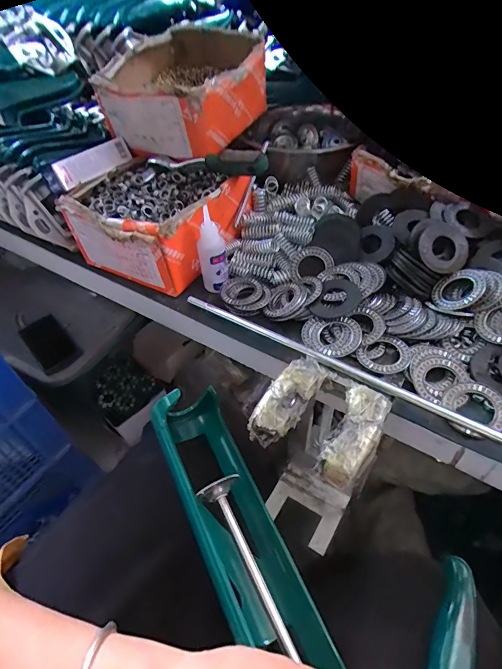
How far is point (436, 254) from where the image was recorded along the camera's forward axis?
34.1 cm

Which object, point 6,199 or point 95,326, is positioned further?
point 95,326

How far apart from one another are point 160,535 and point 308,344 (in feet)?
0.662

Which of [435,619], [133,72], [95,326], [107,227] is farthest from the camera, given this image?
[95,326]

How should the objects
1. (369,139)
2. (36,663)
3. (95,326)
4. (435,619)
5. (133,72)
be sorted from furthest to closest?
1. (95,326)
2. (133,72)
3. (369,139)
4. (435,619)
5. (36,663)

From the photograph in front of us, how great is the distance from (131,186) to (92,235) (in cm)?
7.8

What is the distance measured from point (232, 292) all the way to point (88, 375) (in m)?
0.573

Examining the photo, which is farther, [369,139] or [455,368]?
[369,139]

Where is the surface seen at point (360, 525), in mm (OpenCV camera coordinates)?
(137, 239, 489)

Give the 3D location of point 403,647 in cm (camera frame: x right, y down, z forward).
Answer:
(10.2, 20.9, 26.0)

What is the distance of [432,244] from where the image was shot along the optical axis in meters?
0.336

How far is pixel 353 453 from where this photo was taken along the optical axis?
0.750ft

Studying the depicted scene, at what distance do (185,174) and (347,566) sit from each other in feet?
1.357

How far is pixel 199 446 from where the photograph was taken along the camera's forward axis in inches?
13.58

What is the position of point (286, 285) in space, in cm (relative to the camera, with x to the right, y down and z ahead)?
(3.3, -4.5, 36.2)

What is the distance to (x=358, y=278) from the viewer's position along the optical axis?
33.9cm

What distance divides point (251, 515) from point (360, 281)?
20.9cm

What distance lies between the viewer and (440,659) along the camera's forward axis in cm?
24.4

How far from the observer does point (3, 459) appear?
63.5 centimetres

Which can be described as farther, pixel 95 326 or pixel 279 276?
pixel 95 326

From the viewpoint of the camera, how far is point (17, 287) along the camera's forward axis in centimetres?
97.9

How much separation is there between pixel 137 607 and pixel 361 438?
8.76 inches

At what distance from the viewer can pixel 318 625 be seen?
259 mm
